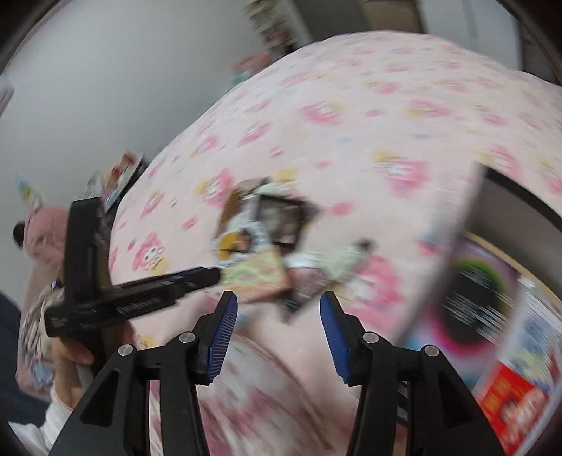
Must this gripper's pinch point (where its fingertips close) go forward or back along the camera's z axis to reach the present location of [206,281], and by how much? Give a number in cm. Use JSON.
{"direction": "forward", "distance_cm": 7.3}

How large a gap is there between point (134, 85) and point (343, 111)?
183.7 cm

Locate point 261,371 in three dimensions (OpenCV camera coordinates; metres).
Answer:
(-0.015, 0.124, 0.178)

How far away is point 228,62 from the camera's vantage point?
4.954ft

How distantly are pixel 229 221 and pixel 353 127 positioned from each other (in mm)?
286

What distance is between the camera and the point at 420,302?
0.634 ft

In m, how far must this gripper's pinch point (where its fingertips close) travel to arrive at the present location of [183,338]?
0.07

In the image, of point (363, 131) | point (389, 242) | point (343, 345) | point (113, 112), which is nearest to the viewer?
point (343, 345)

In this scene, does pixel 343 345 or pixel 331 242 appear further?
pixel 331 242

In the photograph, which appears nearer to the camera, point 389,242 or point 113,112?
point 389,242

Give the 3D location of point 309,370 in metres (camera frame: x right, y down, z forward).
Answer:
(0.035, 0.143, 0.207)

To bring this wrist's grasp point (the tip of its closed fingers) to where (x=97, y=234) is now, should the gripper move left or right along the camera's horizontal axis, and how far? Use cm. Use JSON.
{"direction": "left", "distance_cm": 11.9}

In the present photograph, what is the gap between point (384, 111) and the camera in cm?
34.6

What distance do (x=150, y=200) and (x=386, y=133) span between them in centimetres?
56.9

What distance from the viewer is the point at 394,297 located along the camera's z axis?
21.0 centimetres

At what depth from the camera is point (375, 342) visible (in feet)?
0.23

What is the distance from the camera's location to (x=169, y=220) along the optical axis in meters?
0.41

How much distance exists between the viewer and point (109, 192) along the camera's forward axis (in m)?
1.12

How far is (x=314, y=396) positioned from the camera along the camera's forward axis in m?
0.19

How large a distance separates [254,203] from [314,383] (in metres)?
0.24

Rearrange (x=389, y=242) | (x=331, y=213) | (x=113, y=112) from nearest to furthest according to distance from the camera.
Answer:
(x=389, y=242), (x=331, y=213), (x=113, y=112)

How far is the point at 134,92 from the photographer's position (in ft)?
3.90

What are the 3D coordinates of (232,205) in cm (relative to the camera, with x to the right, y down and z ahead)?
(-7.5, -5.8, 35.5)

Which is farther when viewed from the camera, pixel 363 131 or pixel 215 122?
pixel 215 122

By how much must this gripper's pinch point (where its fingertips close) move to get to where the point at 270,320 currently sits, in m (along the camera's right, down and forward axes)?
(-0.009, 0.064, 0.130)

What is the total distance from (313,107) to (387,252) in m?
0.34

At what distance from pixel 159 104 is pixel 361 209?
1.95 meters
